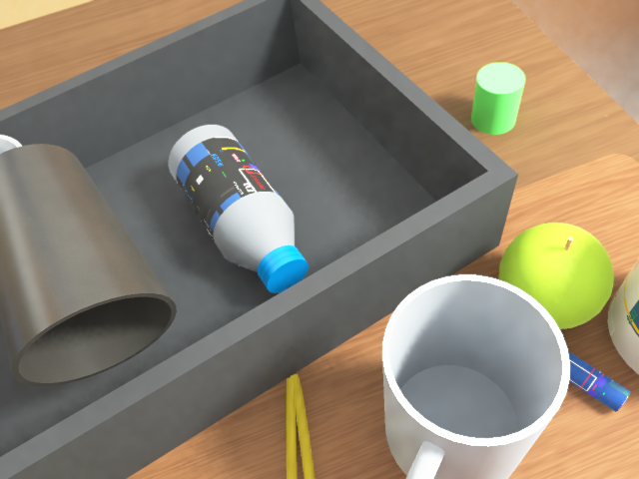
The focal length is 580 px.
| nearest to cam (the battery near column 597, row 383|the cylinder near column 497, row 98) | battery |
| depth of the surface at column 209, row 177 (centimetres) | 38.8 |
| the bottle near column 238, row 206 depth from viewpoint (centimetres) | 37.0 |
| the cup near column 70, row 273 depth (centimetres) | 27.3 |
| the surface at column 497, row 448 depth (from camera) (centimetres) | 23.1 |
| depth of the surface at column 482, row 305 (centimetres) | 28.5 |
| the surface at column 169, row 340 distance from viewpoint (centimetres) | 38.2 |
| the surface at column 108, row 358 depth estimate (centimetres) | 33.2 |
